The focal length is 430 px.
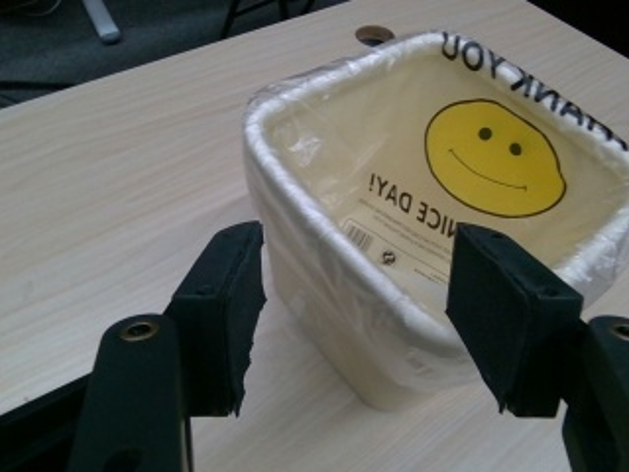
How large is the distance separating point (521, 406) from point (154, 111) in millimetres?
431

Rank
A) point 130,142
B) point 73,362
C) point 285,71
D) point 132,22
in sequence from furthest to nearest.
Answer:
point 132,22
point 285,71
point 130,142
point 73,362

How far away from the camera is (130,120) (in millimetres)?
418

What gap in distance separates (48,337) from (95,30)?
1630mm

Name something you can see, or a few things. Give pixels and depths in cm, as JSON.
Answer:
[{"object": "thin plastic bag", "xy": [484, 160], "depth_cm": 26.9}]

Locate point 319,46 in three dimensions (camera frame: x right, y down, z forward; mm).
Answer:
(6, -225, 504)

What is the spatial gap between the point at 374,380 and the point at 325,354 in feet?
0.171

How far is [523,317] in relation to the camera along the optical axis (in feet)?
0.242

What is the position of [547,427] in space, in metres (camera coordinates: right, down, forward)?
(0.152, 0.125, 0.273)

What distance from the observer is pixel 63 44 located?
151.0 cm

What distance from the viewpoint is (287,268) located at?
0.830 feet

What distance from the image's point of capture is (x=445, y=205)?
11.39 inches

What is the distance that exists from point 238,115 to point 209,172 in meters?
0.081

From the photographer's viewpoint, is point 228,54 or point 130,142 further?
point 228,54

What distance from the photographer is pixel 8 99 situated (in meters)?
1.337

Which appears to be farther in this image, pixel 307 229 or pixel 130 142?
pixel 130 142

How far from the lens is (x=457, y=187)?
282mm

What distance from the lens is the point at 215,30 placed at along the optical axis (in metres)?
1.602
